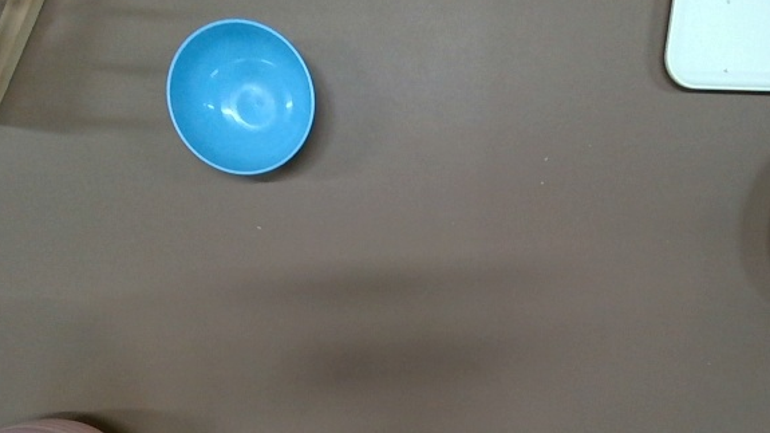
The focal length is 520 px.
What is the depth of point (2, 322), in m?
0.573
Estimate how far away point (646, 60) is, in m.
0.512
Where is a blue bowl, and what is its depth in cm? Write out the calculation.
Location: (241, 87)
Edge pixels: (241, 20), (241, 174)
Span in the image = 174 - 20 = 154 px
Physical span ≈ 13.5 cm
Distance from the camera = focal length * physical span / span in the image = 520 * 13.5 / 154 = 45.6 cm
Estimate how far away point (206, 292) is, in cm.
56.7
